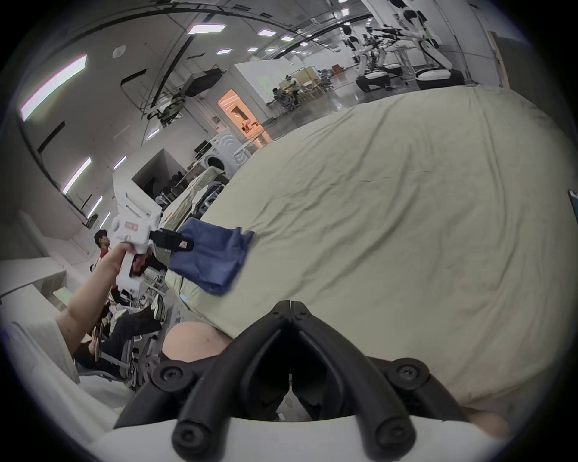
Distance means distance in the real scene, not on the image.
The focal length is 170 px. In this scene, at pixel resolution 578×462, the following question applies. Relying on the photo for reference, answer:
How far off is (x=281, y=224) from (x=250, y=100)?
7899 millimetres

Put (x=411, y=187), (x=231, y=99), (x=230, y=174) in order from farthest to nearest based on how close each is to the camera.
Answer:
(x=231, y=99)
(x=230, y=174)
(x=411, y=187)

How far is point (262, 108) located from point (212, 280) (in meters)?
7.88

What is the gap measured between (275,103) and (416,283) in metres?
7.84

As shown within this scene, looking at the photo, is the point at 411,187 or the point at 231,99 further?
the point at 231,99

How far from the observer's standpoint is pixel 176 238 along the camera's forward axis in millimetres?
377

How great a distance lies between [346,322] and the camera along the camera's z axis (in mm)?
207

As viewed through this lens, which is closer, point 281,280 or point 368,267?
point 368,267

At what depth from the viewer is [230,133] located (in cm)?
259.5

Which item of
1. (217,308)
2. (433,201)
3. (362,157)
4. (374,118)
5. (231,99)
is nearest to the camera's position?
(433,201)

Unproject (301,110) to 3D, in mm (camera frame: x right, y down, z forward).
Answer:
(409, -4033, 4804)

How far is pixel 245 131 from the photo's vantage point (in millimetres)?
7214

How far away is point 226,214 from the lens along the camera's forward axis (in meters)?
0.73

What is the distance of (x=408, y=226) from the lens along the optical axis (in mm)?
238

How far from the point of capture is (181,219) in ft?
4.86

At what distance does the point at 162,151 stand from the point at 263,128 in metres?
4.42

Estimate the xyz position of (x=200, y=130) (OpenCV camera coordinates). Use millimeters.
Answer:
(-3991, -4531, 6244)

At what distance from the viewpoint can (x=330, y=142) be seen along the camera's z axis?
607 mm

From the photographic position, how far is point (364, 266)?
0.25 metres

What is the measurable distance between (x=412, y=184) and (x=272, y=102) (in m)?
7.72

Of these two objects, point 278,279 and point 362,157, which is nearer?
point 278,279

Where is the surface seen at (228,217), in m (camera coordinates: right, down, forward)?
(-0.255, -0.060, 0.697)

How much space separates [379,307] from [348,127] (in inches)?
27.95
